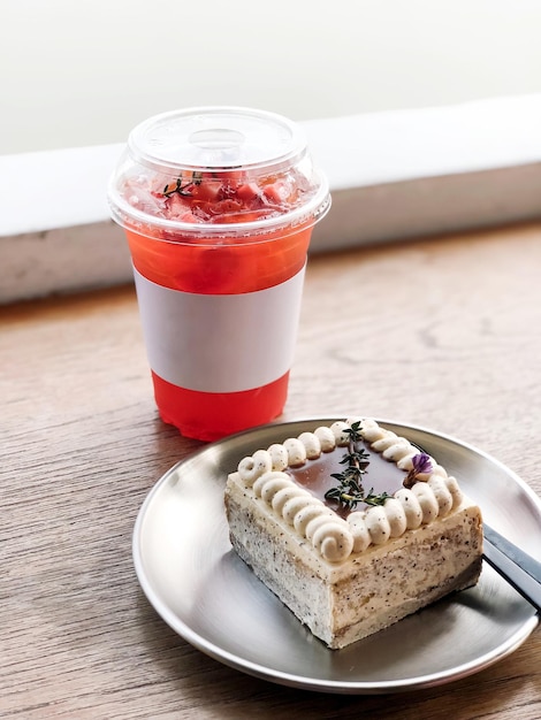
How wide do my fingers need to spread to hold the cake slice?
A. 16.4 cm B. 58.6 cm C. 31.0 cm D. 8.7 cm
D
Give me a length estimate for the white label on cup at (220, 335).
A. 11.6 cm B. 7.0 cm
B
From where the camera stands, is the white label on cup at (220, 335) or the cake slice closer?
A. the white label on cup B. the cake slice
B
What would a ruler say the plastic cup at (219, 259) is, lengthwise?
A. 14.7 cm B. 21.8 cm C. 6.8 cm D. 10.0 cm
A
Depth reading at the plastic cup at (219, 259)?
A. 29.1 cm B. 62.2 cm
B
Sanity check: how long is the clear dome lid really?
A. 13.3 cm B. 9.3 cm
B
